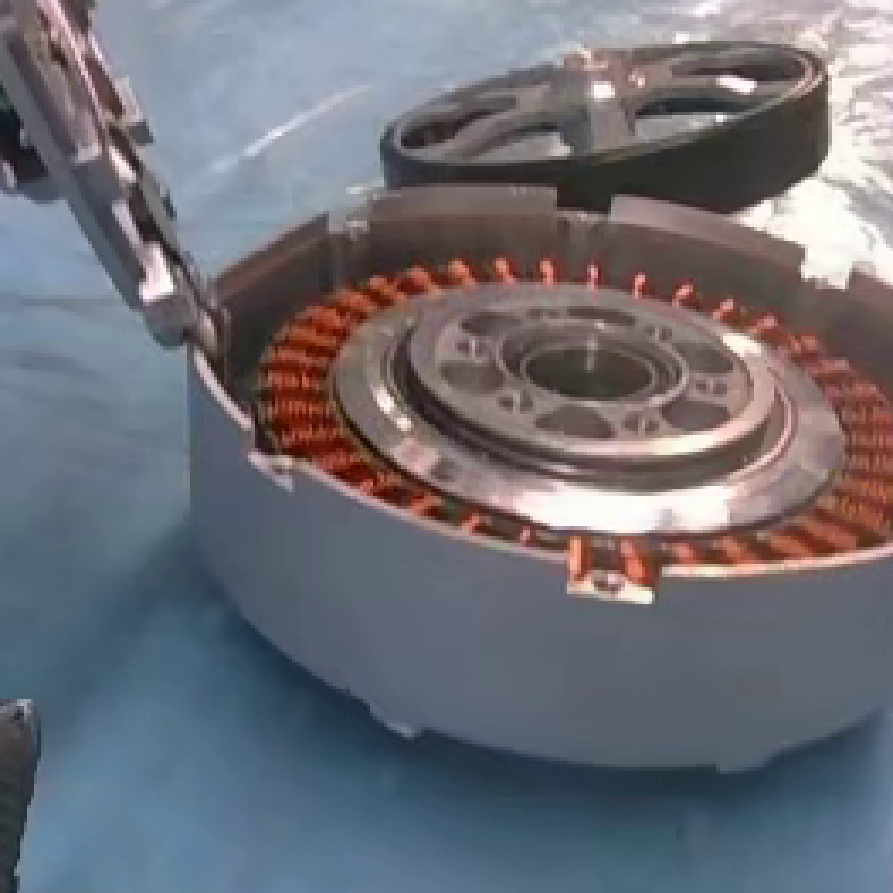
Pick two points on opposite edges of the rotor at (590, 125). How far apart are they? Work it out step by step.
Real size ≈ 8.1 cm
Endpoints: (388, 125), (830, 125)
Size in pixels = 830 - 388 = 442 px
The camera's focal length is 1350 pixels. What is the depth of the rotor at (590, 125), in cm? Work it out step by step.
Depth = focal length * real size / size in pixels = 1350 * 8.1 / 442 = 24.7 cm
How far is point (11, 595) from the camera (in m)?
0.165
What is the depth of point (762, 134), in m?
0.229
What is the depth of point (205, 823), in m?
0.139
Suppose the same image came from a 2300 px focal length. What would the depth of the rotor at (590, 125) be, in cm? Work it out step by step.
Depth = focal length * real size / size in pixels = 2300 * 8.1 / 442 = 42.1 cm
